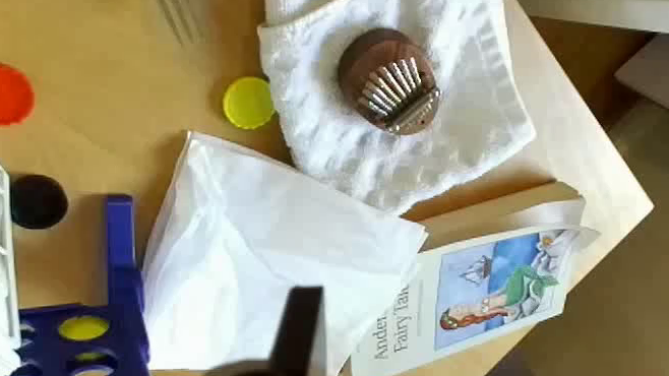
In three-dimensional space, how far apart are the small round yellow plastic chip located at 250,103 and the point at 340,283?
Roughly 13.2 cm.
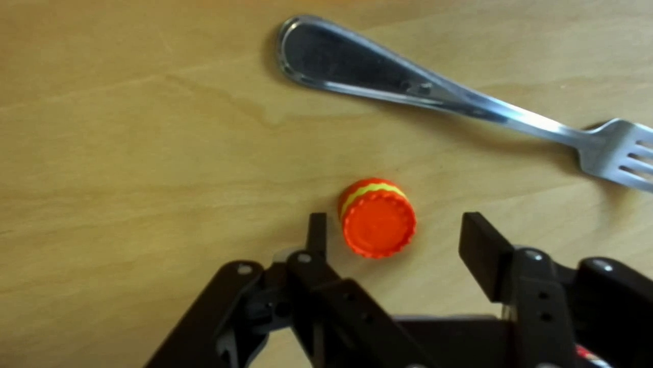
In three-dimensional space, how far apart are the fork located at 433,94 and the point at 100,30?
Roughly 12.4 cm.
